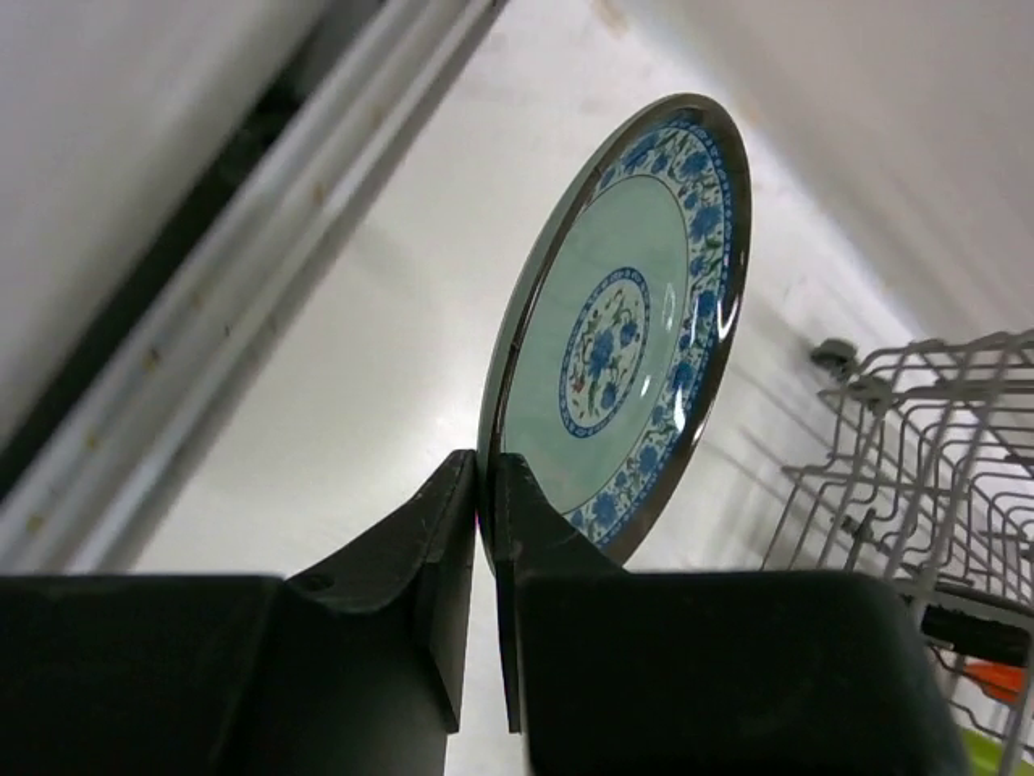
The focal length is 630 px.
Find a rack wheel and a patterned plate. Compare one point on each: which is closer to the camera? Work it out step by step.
Rack wheel: pixel (834, 356), depth ~ 49.0 cm
Patterned plate: pixel (619, 324), depth ~ 19.6 cm
Compare the depths: 19.6 < 49.0
Closer to the camera: patterned plate
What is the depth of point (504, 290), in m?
0.385
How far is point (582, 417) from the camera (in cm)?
19.2
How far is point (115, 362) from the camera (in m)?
0.332
